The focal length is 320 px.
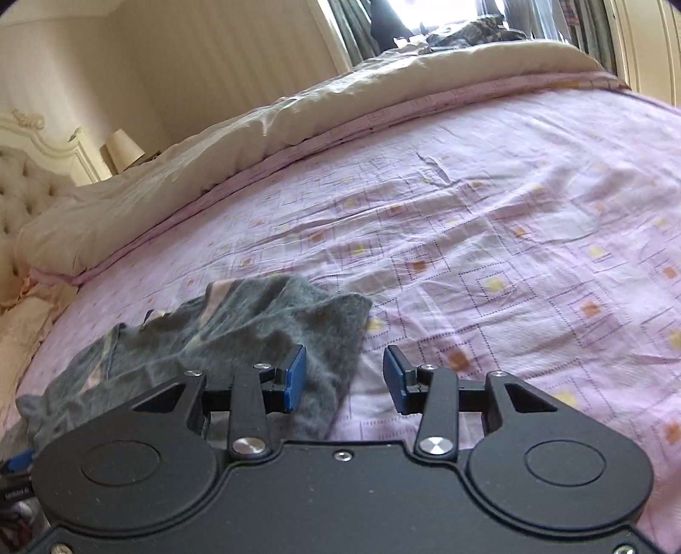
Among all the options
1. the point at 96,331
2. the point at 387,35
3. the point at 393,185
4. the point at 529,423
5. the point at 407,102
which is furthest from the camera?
the point at 387,35

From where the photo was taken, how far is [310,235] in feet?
1.033

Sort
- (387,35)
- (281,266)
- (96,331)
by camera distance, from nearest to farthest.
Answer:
(281,266) < (96,331) < (387,35)

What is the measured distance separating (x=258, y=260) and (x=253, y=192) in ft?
0.806

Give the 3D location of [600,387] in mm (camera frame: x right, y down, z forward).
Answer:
(119, 50, 106)

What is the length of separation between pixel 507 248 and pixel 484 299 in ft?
0.162

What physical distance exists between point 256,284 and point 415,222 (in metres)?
0.145

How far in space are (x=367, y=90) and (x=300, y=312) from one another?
48.2 cm

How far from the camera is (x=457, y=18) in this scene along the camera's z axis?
153.6 centimetres

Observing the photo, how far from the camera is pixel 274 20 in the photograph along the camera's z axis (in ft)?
4.631

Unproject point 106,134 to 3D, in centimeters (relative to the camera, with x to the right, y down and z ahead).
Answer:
(-145.7, -88.7, 137.9)

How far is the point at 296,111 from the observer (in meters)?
0.533

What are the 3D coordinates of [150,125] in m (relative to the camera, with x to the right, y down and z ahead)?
(-1.435, -1.135, 1.825)

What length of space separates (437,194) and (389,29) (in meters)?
1.971

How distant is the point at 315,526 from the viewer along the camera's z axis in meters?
0.038

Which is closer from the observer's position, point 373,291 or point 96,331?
point 373,291

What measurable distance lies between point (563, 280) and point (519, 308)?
3.6cm

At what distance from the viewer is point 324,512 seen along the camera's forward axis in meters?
0.041

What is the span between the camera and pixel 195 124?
1972mm

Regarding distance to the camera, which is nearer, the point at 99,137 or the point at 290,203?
the point at 290,203

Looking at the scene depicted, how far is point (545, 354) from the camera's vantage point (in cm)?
13.3

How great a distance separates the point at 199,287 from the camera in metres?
0.325

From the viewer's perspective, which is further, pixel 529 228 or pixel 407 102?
pixel 407 102
